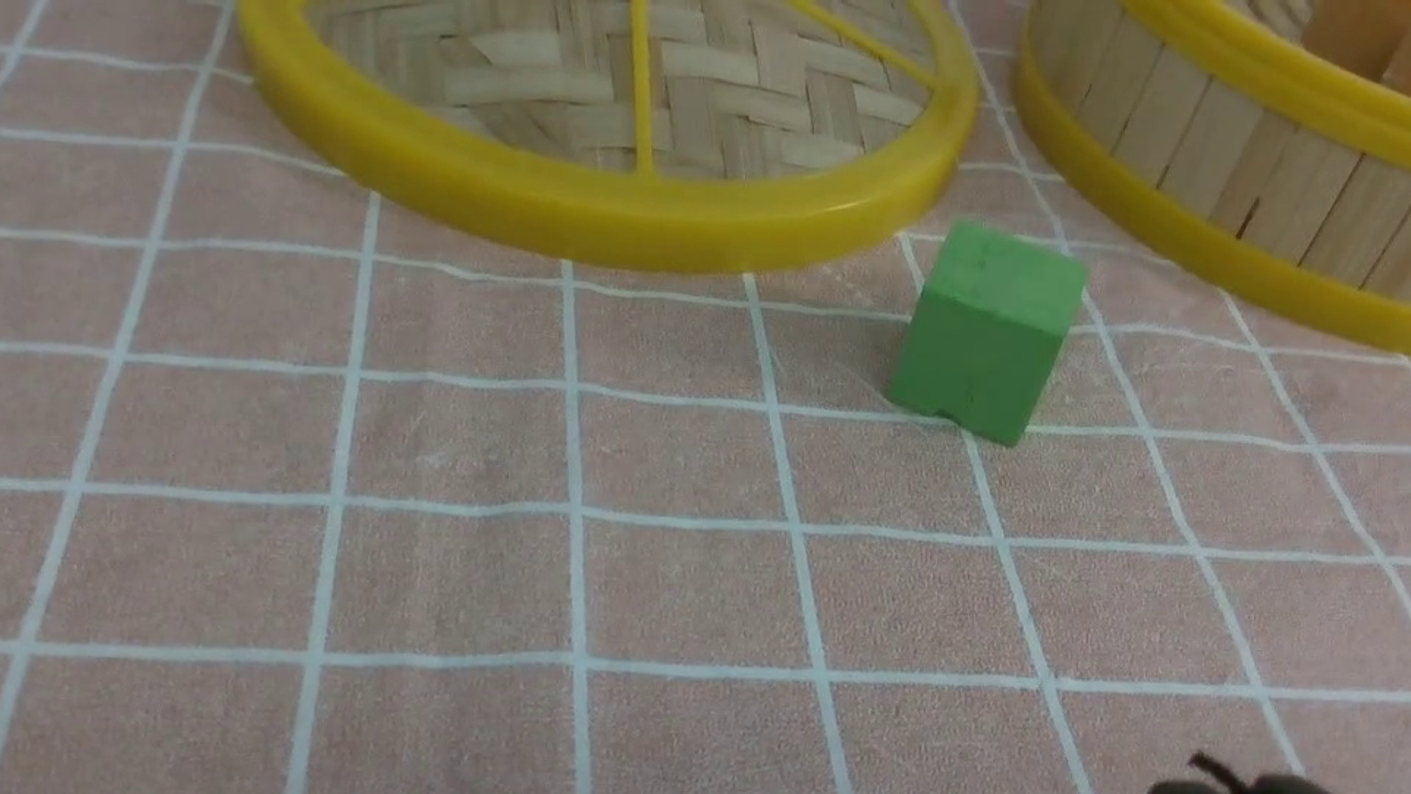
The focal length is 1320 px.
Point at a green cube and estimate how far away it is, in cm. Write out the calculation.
Position in the image: (1002, 295)
Edge pixels: (955, 421), (1022, 241)
Span in pixels = sqrt((1022 - 955)^2 + (421 - 241)^2) = 192 px
True span: about 4.6 cm
Depth = focal length * true span / span in pixels = 1320 * 4.6 / 192 = 31.6 cm
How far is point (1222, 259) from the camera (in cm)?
38.7
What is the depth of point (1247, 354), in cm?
36.9
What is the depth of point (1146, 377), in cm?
35.2
